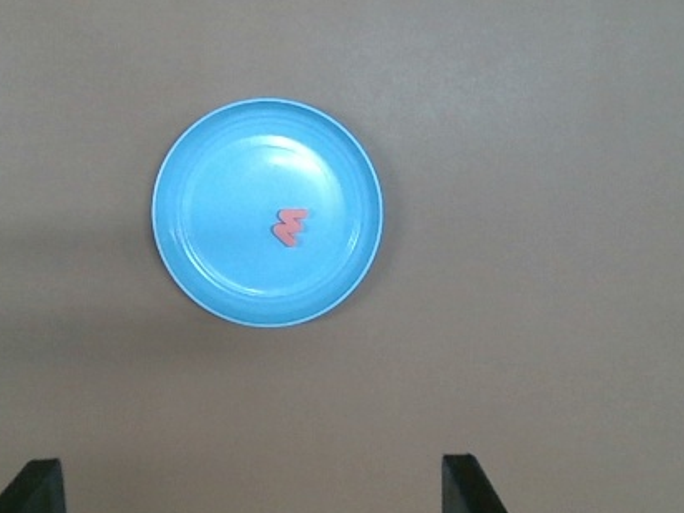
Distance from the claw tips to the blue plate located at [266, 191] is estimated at 411 mm.
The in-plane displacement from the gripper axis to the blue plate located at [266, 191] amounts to 12 mm left and 48 mm up.
